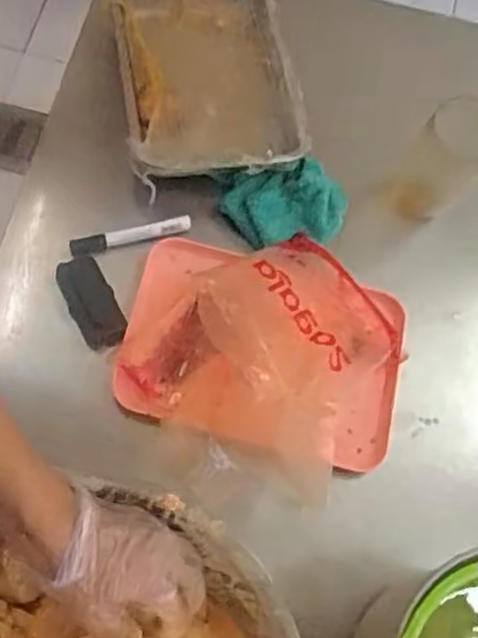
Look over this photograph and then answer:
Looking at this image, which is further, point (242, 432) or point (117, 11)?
point (117, 11)

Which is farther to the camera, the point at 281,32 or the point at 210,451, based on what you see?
the point at 281,32

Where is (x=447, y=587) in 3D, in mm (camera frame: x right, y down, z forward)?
(165, 218, 536)

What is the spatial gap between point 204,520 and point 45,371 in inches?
10.98

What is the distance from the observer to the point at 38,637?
20.31 inches

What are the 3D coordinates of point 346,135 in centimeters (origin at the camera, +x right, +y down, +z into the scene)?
(12.2, -21.6, 85.7)

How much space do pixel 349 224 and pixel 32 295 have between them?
1.471 ft

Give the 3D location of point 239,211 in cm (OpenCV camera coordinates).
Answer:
(-0.6, -12.5, 82.1)

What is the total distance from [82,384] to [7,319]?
0.114 meters

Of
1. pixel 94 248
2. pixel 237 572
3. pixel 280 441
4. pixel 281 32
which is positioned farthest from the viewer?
pixel 281 32

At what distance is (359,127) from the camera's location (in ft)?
2.775

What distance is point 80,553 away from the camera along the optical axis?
447mm

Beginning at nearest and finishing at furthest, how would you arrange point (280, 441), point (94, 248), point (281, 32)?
point (280, 441) → point (94, 248) → point (281, 32)

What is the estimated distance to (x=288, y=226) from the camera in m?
0.813

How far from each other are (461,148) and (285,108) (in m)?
0.208

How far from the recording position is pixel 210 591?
59.0 cm

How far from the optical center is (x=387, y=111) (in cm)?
82.3

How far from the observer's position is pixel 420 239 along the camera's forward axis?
97.6 centimetres

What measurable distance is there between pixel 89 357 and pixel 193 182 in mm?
258

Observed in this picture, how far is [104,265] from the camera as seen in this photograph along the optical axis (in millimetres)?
751

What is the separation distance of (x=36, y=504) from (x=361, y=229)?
641 mm

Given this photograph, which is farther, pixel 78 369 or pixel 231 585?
pixel 78 369

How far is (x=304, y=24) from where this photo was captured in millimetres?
896
